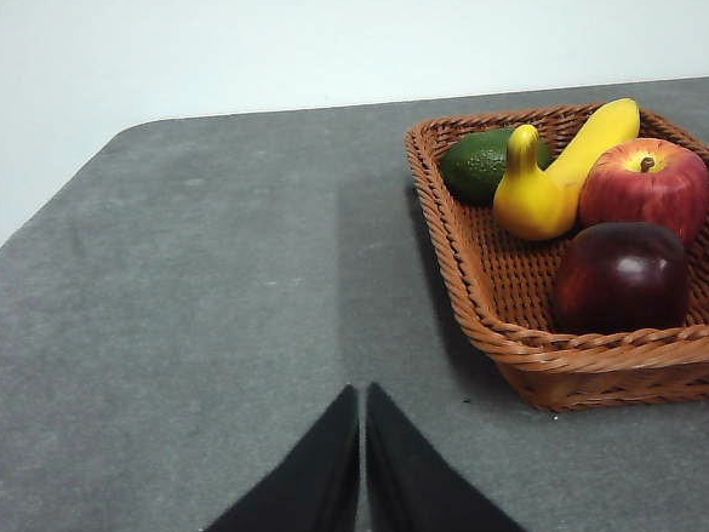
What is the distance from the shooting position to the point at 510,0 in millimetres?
650

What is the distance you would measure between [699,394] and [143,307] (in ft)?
1.046

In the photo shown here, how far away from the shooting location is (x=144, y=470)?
255 mm

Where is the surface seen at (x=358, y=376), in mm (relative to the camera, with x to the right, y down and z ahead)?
(2, 59, 295)

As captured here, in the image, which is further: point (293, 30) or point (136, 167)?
point (293, 30)

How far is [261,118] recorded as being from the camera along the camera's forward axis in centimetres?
69.9

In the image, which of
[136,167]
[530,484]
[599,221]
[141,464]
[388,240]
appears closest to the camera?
[530,484]

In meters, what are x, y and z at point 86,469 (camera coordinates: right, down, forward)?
(-0.124, 0.094, 0.258)

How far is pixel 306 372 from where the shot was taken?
301 millimetres

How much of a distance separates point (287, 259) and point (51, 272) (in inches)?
6.85

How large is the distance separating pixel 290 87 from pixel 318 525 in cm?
67.6

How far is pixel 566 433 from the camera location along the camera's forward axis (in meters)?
0.253

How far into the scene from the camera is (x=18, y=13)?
0.635 meters

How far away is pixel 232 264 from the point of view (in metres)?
0.401

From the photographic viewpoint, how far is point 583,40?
67.9 centimetres

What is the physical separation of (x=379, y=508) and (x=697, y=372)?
0.201m

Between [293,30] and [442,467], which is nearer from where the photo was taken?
[442,467]

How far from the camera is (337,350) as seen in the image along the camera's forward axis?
31.4cm

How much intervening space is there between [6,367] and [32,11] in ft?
1.630

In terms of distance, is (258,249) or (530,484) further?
(258,249)

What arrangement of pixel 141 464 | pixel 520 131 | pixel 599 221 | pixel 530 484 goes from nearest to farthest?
pixel 530 484
pixel 141 464
pixel 520 131
pixel 599 221

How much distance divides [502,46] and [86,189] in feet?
1.648

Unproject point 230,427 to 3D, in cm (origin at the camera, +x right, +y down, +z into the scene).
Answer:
(-6.1, 7.9, 27.2)
